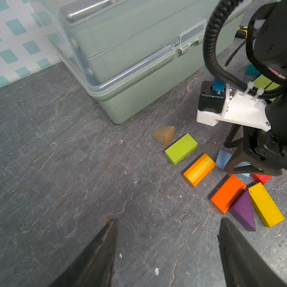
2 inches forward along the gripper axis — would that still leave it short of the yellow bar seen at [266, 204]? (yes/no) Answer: Yes
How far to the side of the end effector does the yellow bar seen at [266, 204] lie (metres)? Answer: 0.160 metres right
